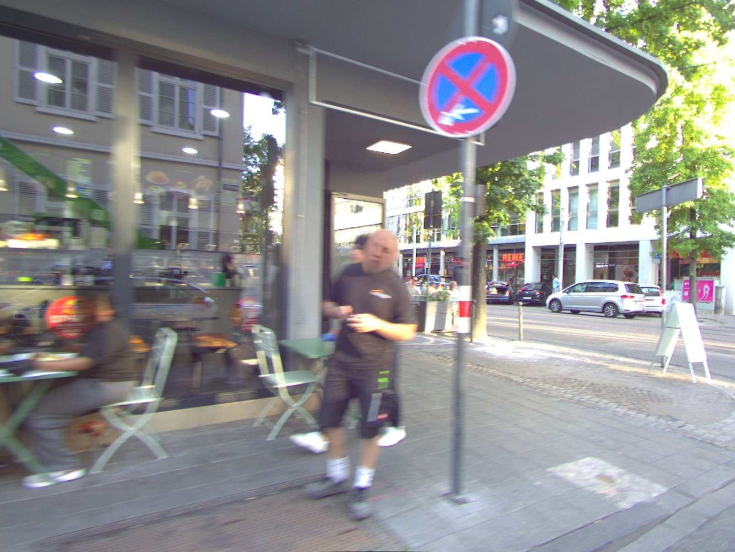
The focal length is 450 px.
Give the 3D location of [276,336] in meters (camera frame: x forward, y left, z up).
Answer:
(4.33, 0.87, -0.55)

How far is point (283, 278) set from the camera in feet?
14.6

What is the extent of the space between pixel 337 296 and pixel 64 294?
5.85 meters

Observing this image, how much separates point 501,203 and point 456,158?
9478 millimetres

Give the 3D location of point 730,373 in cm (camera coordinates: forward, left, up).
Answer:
(767, -627, -161)

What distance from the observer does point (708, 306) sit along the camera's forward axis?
22.2 meters

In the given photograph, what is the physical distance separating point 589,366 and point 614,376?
0.55 m

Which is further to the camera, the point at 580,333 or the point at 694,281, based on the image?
the point at 694,281

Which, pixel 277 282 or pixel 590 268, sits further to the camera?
pixel 590 268

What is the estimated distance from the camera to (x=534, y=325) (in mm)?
14765

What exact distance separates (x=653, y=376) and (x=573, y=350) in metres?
2.32

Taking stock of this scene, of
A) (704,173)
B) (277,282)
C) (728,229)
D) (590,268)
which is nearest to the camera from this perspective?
(277,282)

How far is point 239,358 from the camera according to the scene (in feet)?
26.5

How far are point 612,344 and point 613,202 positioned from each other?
23.6 meters

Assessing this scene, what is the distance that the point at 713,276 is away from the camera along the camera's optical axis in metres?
22.3

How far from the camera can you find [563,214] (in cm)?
3001

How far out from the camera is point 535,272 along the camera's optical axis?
32.7 m

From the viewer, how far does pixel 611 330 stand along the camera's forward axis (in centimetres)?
1367

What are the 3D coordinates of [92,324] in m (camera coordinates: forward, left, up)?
(3.10, 1.86, -0.31)

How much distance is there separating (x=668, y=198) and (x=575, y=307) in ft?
46.3

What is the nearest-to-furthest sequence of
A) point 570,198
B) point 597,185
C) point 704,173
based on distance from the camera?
point 704,173 → point 597,185 → point 570,198

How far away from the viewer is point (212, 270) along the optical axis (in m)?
8.97

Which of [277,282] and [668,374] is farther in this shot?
[668,374]
